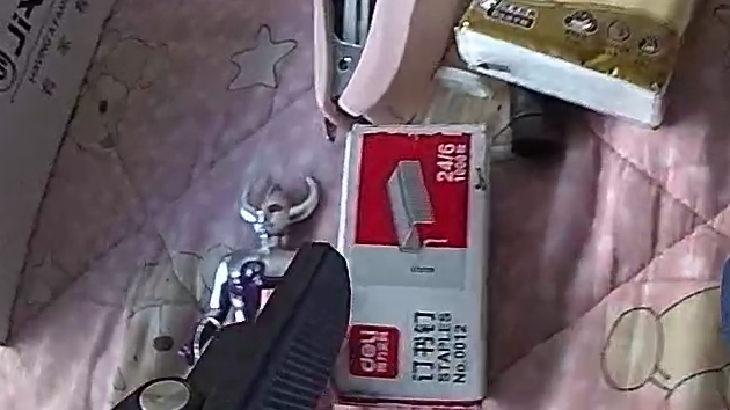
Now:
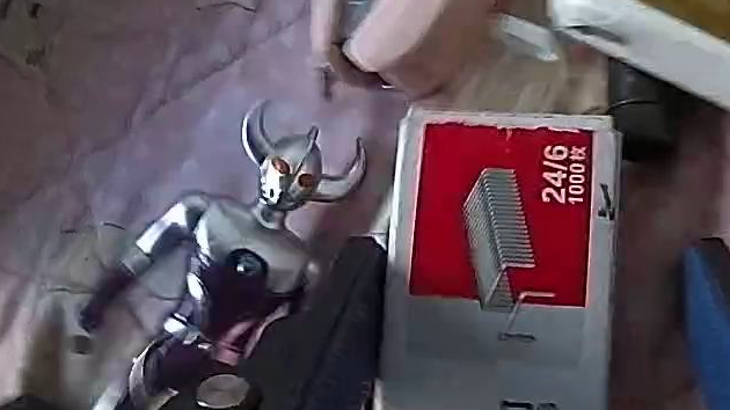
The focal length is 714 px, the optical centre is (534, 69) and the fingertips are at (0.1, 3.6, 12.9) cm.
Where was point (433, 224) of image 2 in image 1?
[368, 199]
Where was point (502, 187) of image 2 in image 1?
[411, 173]
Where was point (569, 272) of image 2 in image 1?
[457, 225]
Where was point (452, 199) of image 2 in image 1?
[380, 183]
